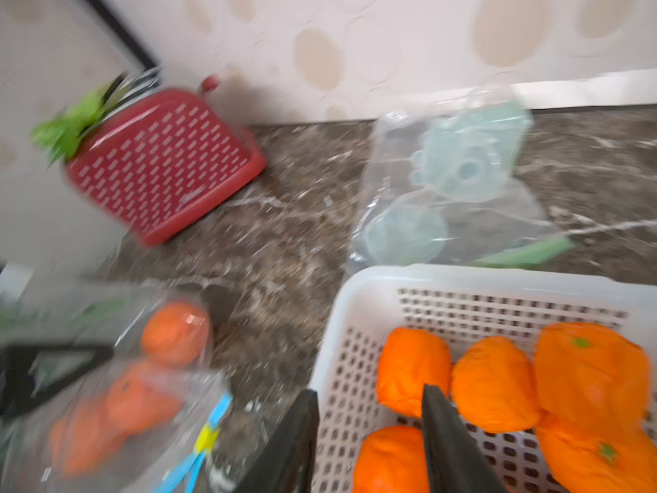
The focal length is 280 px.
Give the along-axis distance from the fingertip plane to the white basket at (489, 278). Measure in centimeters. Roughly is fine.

Around 12 centimeters to go.

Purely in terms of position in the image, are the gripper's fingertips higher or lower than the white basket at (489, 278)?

In the image, the gripper's fingertips appear lower than the white basket at (489, 278).

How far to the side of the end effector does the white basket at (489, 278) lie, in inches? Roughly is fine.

Just about 4 inches to the right.

